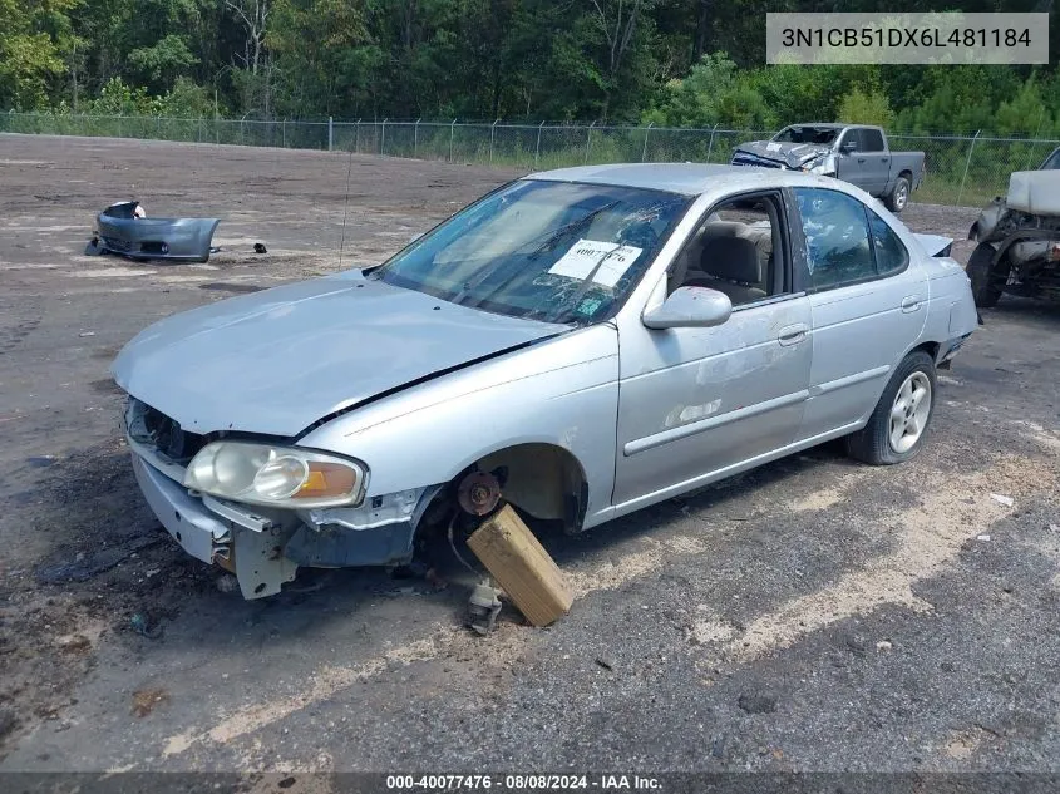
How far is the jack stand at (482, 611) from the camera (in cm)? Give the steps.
Edge pixels: (493, 585), (472, 631)
Physical size ≈ 18.3 cm
Size in pixels = √((493 − 472)² + (631 − 585)²) = 51 px
Focal length ≈ 1000 px
Distance from the camera = focal length × physical size / size in pixels = 1000 × 18.3 / 51 = 358.8 cm
